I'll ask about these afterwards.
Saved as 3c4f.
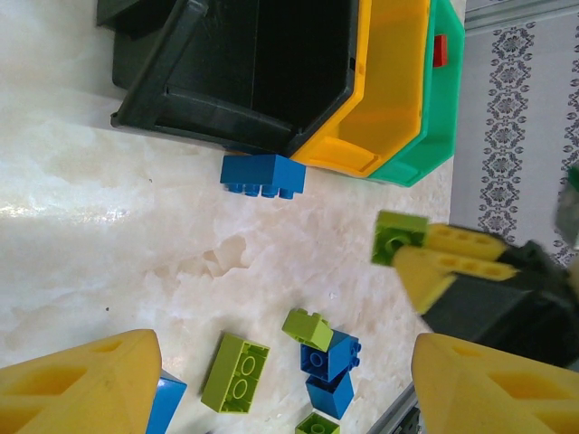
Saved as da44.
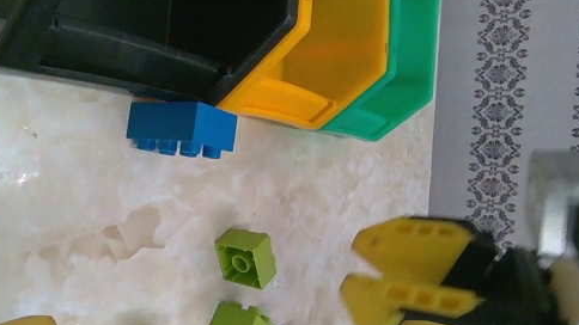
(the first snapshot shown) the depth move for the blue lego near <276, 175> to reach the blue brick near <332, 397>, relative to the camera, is farther
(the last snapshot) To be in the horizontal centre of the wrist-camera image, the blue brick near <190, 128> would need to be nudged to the right.
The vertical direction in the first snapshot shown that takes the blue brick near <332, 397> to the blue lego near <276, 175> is up.
